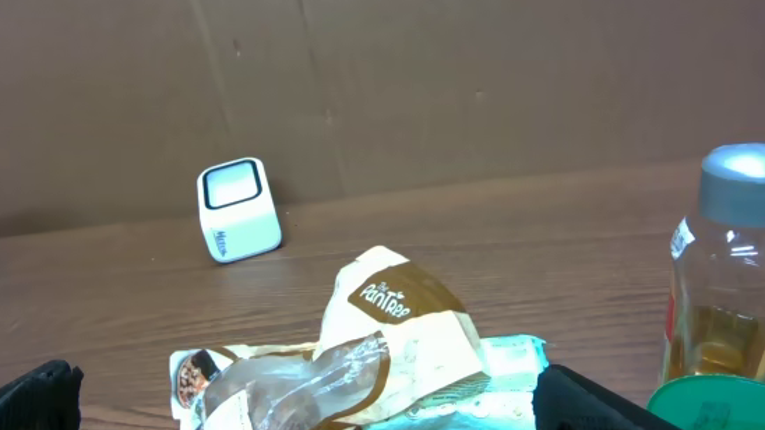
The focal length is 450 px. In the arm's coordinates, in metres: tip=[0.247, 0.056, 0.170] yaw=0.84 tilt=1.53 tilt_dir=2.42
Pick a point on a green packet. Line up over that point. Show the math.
Green packet: pixel (485, 404)
Going straight down, the gripper lands: below the picture
Gap right in the picture ≈ 0.062 m
Gap up in the picture ≈ 0.119 m
Picture right, in the arm's axes = (cos(yaw), sin(yaw)) = (cos(0.84), sin(0.84)) = (0.667, 0.745)
Picture up, in the arm's axes = (-sin(yaw), cos(yaw)) = (-0.745, 0.667)
Move = gap right * picture right + gap up * picture up = 0.062 * (0.667, 0.745) + 0.119 * (-0.745, 0.667) = (-0.047, 0.126) m
New position = tip + move = (0.247, 0.056) + (-0.047, 0.126) = (0.200, 0.182) m
Length of the move = sqrt((-0.047)^2 + 0.126^2) = 0.134 m
Lined up to begin with (within 0.02 m)? 0.134 >= 0.02, so no
